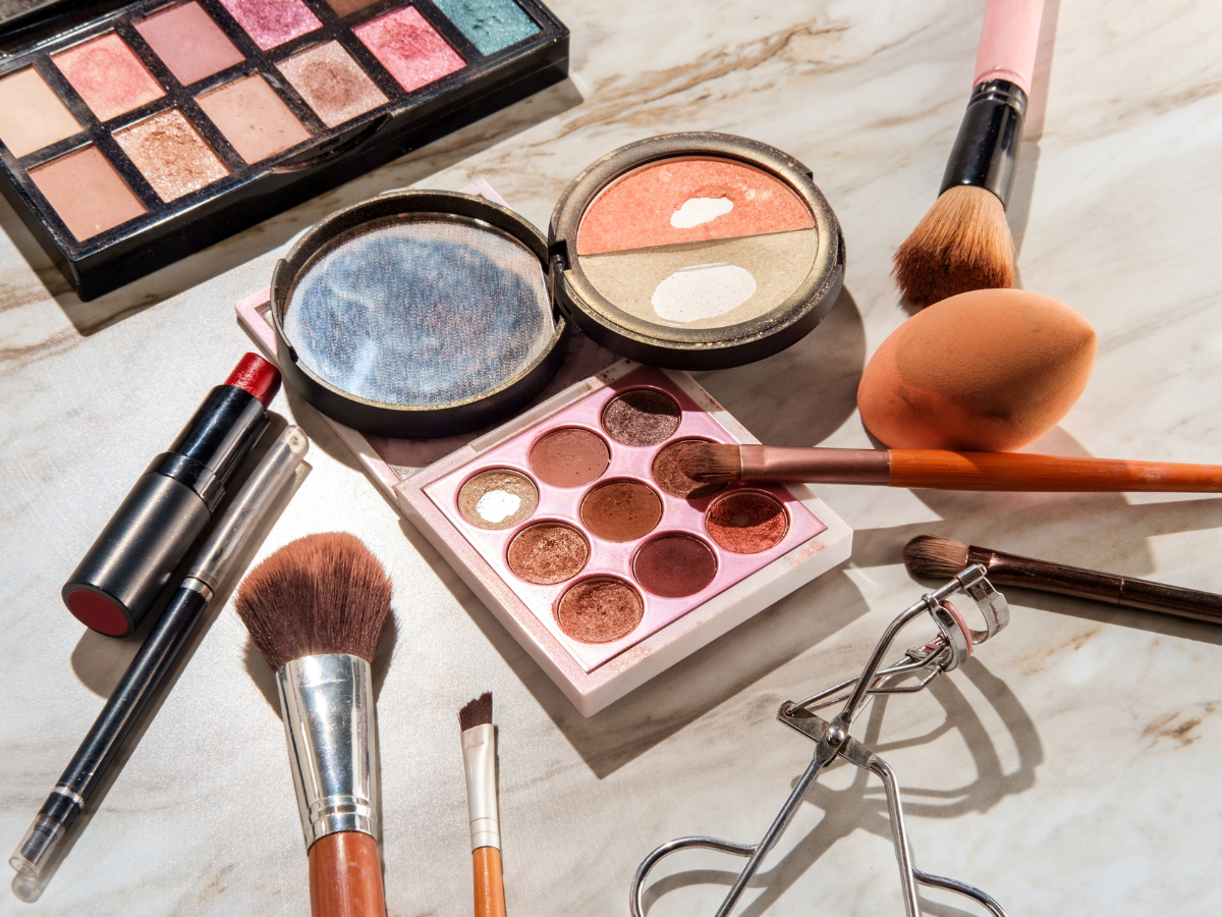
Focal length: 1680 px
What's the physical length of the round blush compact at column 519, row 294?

roughly 14.3 cm

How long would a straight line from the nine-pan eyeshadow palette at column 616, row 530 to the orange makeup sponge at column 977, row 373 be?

roughly 9.1 cm

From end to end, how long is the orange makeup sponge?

roughly 5.6 cm

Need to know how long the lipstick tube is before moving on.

roughly 7.4 cm

